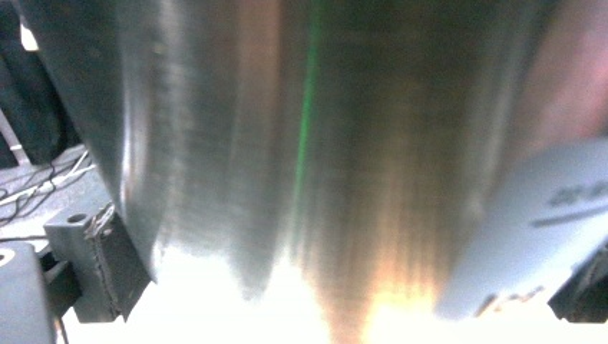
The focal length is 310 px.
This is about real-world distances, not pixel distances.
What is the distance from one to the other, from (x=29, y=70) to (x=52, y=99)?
0.541ft

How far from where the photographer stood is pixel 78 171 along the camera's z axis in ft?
5.783

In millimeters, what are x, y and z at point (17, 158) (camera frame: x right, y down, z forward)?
(-1565, -76, 1689)

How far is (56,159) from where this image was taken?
1.775 metres

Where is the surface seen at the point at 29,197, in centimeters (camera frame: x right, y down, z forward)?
(-142.6, 12.9, 160.2)

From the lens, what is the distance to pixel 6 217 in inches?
59.31

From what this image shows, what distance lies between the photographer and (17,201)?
1574 millimetres

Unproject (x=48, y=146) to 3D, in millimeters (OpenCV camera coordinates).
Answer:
(-1413, -140, 1702)

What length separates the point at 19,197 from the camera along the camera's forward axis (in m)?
1.588

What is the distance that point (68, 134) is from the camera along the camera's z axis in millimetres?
1767

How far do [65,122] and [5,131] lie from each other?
0.253 meters

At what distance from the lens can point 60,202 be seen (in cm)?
162.2

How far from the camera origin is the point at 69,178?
1720 millimetres

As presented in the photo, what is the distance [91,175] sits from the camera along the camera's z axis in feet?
5.785
